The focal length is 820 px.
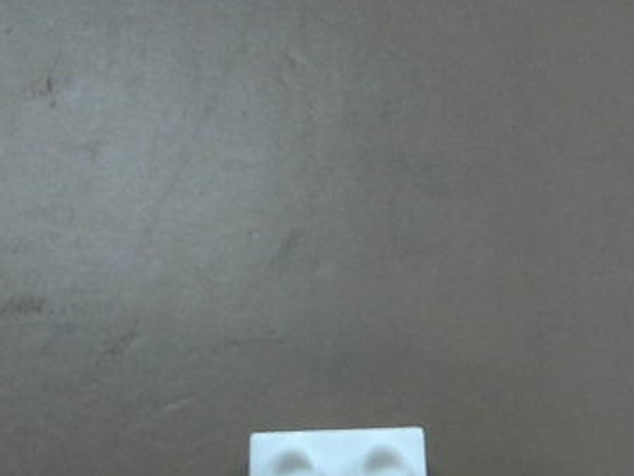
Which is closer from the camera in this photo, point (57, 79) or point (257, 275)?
point (257, 275)

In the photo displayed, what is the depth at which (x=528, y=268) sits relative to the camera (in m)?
0.179

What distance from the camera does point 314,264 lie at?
0.596 feet

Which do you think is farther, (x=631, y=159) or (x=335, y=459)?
(x=631, y=159)

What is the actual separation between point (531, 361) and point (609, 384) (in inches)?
0.67

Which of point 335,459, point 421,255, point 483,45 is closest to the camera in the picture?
point 335,459

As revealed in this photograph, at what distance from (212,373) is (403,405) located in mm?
40

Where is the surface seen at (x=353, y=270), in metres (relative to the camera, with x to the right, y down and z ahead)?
(0.008, 0.007, 0.181)

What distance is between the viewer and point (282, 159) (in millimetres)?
193

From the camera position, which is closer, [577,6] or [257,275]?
[257,275]

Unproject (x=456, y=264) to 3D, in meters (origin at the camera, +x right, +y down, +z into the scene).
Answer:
(0.031, 0.006, 0.180)

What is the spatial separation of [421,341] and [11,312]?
8.8 centimetres

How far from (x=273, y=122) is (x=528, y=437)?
92 millimetres

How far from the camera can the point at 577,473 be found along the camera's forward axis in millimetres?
160

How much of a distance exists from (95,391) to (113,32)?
90 millimetres

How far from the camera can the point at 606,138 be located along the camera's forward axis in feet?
0.627

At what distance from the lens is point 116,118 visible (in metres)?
0.199

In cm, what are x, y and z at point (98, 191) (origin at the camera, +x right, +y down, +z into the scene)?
(-4.9, -1.0, 19.1)

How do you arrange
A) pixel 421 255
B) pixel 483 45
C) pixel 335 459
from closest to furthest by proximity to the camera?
pixel 335 459
pixel 421 255
pixel 483 45

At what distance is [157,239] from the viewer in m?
0.186

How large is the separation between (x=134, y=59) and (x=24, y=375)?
0.262ft

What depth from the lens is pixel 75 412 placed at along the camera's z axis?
0.171 m

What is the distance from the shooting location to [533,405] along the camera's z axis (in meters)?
0.166
